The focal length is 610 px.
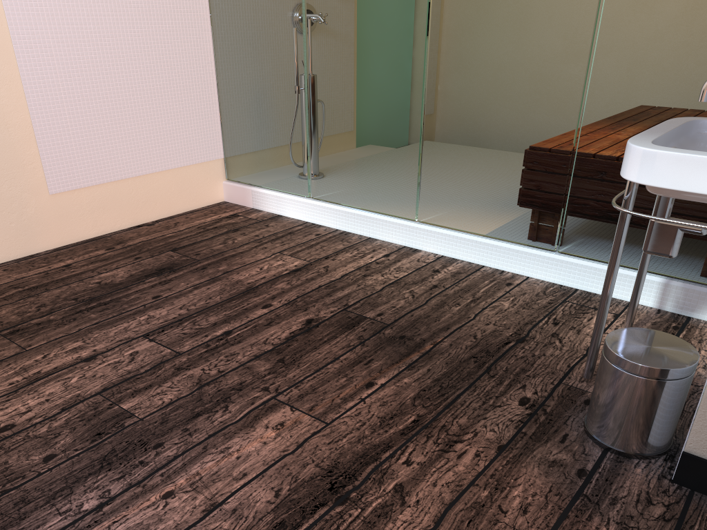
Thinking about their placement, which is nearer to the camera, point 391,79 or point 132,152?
point 391,79

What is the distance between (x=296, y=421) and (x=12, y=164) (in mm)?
1903

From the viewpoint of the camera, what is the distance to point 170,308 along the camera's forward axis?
2.35 m

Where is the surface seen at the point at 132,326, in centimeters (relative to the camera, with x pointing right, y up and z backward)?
(-80, -14, -222)

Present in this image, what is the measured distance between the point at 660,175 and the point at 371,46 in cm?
172

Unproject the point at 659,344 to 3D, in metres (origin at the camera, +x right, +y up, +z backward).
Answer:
(0.77, -0.14, -1.54)

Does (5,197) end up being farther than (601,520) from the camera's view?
Yes

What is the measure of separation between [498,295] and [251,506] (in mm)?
1424

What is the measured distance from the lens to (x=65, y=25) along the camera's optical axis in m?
2.72

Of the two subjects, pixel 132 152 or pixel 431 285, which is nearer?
pixel 431 285

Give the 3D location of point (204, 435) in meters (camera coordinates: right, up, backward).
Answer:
(-0.40, -0.39, -1.66)

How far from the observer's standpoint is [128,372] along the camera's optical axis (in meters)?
1.94

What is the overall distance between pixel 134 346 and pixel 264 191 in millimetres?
1612

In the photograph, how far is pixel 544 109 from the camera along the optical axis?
2384 mm

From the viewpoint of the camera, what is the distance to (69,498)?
1.44 meters

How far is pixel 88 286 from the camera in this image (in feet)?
8.34

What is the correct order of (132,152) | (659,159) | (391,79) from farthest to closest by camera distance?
(132,152) → (391,79) → (659,159)

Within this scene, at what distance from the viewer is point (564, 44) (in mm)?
2262

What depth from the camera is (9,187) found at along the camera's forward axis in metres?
2.71

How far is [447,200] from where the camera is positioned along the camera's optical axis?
2797 millimetres

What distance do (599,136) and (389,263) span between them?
1.02 meters

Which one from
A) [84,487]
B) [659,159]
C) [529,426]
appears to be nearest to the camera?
[659,159]

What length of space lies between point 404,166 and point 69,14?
5.40 feet
